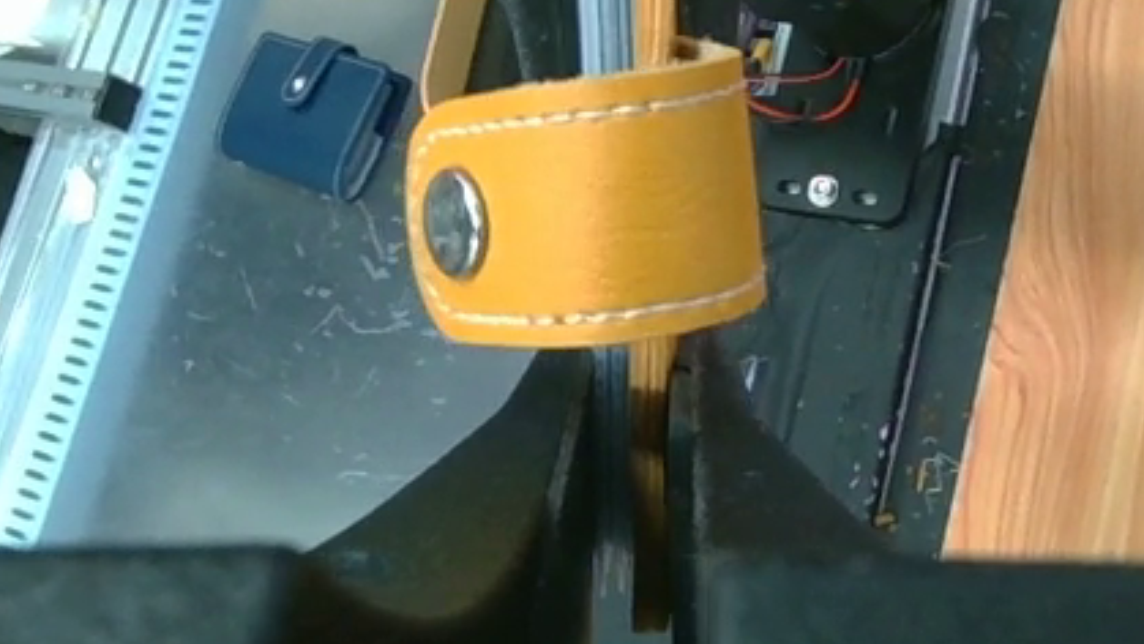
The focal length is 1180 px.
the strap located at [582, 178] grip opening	3.2 cm
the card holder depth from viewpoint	62.8 cm
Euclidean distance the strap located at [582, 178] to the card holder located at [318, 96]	56.1 cm
